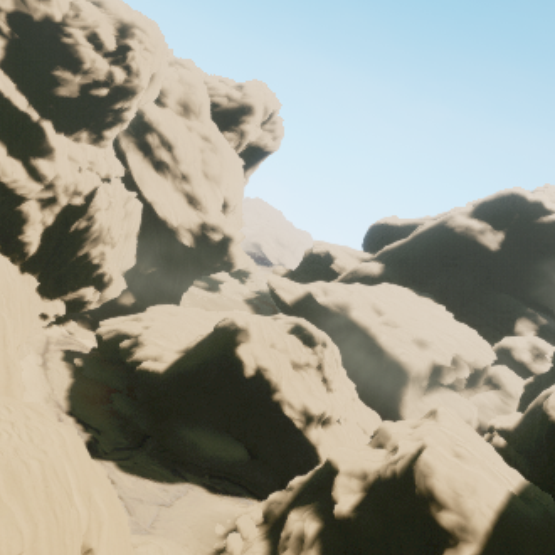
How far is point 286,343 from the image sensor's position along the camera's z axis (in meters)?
49.5

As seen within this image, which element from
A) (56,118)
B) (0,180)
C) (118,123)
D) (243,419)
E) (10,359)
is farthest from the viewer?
(118,123)

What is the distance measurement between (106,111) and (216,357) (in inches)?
1304

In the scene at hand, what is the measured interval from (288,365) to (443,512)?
19.9 metres

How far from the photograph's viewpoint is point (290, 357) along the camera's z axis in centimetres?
4920

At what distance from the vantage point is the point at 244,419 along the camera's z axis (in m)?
49.4

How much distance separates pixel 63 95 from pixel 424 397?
59419 mm

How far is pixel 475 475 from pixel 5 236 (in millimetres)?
46366

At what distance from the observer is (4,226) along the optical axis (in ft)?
176

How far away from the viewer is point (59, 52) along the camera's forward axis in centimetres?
5661

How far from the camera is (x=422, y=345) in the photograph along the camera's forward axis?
268ft

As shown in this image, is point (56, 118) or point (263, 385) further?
point (56, 118)

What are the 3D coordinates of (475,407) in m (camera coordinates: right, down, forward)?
(26.82, 16.82, 77.77)

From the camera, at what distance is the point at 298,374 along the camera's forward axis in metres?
49.3

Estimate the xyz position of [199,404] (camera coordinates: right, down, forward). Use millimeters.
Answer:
(-6578, 10088, 47750)

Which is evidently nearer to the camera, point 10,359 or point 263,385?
point 10,359

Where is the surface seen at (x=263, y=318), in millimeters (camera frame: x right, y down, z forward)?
(-1342, 3319, 50877)

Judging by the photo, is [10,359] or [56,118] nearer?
[10,359]

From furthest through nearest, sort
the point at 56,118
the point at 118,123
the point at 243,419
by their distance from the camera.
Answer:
the point at 118,123 > the point at 56,118 > the point at 243,419

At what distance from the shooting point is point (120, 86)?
6036cm

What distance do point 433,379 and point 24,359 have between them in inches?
2095

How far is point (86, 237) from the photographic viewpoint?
5926 cm

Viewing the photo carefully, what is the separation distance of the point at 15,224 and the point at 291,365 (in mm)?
30778
